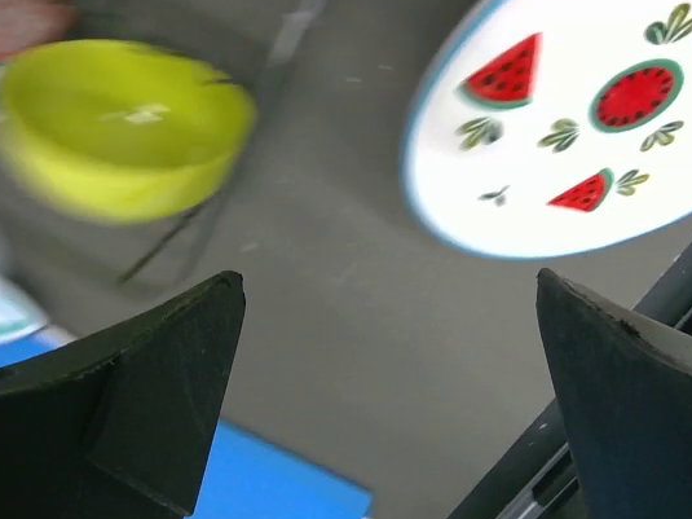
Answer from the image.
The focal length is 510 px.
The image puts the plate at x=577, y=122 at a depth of 0.23 m.
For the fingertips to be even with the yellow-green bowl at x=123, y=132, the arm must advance 0.11 m.
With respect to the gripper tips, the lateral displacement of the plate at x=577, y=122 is 0.09 m to the right.
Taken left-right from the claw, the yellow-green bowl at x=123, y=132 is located 0.13 m to the left.
